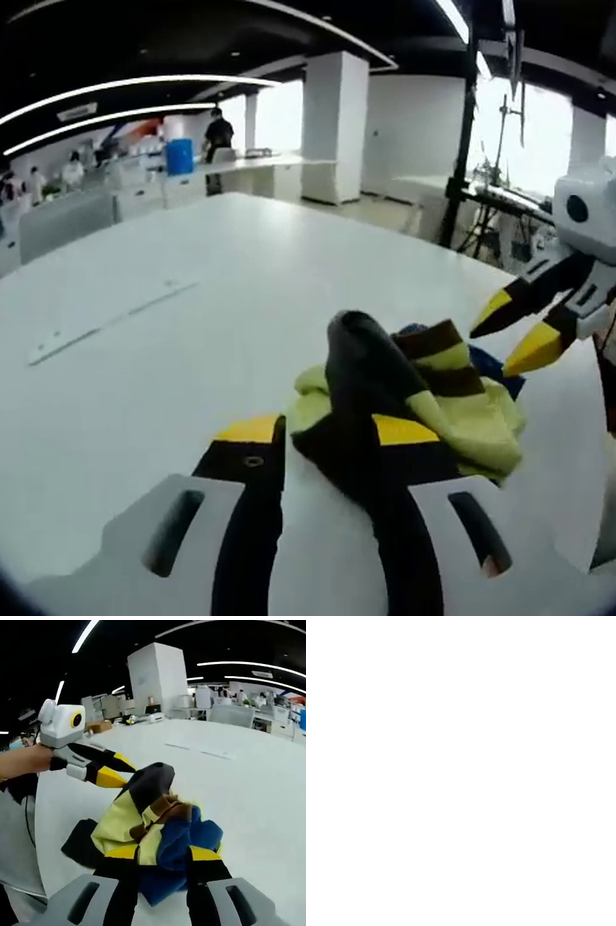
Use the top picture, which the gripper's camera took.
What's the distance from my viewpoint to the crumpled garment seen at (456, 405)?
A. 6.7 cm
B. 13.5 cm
B
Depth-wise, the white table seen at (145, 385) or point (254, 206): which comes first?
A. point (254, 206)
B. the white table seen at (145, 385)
B
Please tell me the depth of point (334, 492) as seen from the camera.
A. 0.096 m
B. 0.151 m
B
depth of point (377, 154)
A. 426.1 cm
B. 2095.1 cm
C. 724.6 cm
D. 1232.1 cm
A
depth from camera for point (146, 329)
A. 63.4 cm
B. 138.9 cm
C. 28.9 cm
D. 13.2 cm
C
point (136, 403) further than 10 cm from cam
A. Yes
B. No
A
